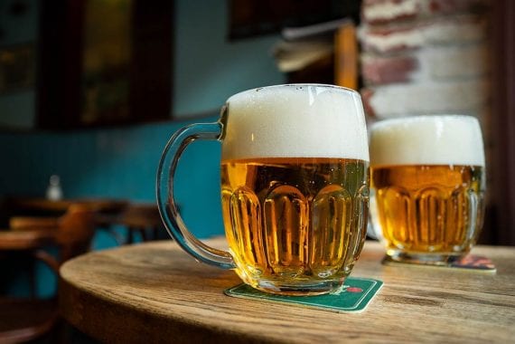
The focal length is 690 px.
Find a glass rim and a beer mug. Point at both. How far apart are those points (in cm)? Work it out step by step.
Glass rim: at (298, 86), depth ≈ 43.8 cm
Beer mug: at (283, 187), depth ≈ 43.3 cm
Gap in the image plane ≈ 6.5 cm
Depth gap = 43.8 - 43.3 = 0.5 cm
Total distance = √(gap in the image plane² + depth gap²) = √(6.5² + 0.5²) = 6.5 cm
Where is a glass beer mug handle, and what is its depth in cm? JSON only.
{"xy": [169, 198], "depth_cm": 46.2}
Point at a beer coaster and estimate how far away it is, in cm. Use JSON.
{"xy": [331, 302], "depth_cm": 40.7}
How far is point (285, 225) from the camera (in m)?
0.44
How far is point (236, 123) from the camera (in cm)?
45.5
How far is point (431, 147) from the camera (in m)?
0.54
